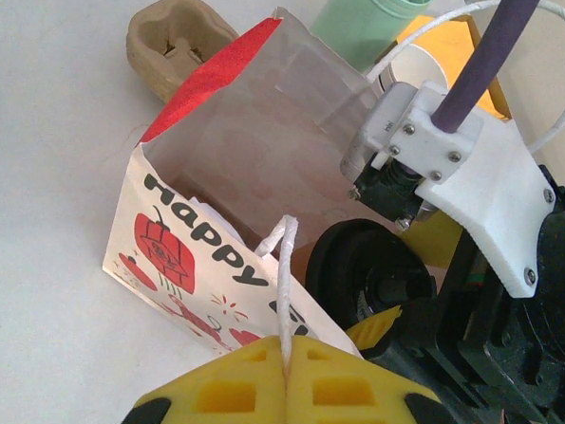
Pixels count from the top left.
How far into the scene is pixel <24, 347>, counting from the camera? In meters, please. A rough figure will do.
Its depth is about 0.31 meters.
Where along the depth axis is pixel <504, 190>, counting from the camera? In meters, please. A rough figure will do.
The camera is 0.13 meters from pixel <504, 190>.
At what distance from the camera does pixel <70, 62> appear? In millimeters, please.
The depth is 406 millimeters.
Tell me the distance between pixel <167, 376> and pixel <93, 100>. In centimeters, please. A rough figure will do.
Best guess: 30 centimeters.
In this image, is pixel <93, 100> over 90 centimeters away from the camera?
no
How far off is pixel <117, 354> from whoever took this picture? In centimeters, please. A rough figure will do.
Depth: 34 centimeters.
